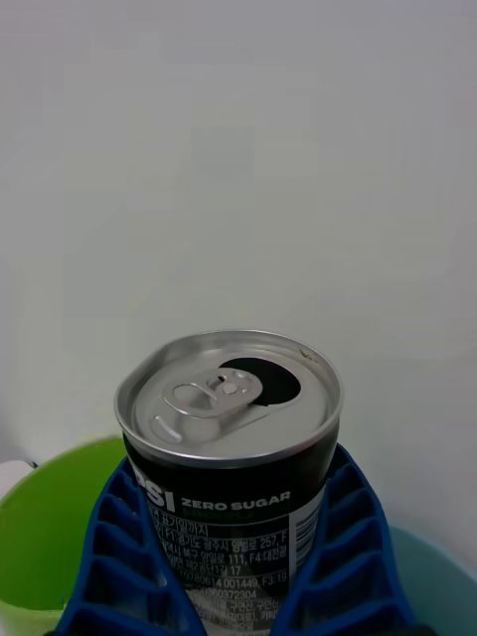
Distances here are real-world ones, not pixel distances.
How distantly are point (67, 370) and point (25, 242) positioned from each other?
0.506ft

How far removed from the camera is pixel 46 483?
1.044 ft

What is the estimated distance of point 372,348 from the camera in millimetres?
215

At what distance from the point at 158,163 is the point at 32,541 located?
30.0 centimetres

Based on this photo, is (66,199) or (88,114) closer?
(88,114)

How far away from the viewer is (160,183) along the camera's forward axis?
27.7 cm

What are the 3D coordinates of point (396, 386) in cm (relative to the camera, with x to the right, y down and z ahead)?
(8.9, 3.6, 21.4)

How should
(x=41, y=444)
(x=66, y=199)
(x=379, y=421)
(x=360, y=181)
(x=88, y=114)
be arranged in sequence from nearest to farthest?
(x=360, y=181)
(x=379, y=421)
(x=88, y=114)
(x=66, y=199)
(x=41, y=444)

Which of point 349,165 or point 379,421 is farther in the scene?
point 379,421

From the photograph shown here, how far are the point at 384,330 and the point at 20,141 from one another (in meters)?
0.379

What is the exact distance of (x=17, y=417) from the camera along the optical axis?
2.139 ft

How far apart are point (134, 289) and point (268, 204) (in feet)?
0.508

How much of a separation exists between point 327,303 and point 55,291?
0.322 meters

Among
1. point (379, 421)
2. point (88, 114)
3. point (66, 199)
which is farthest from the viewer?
point (66, 199)

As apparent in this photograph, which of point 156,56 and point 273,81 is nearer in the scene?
point 273,81

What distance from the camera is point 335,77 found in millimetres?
186

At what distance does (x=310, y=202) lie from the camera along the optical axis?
0.212m

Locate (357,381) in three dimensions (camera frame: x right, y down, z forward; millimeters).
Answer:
(72, 35, 228)

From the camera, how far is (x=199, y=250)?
0.898 ft

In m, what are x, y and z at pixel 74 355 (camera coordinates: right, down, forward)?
(-0.183, 0.039, 0.444)

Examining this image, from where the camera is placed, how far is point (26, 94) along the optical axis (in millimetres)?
345

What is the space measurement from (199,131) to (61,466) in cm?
28.6

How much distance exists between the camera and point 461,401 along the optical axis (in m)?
0.195
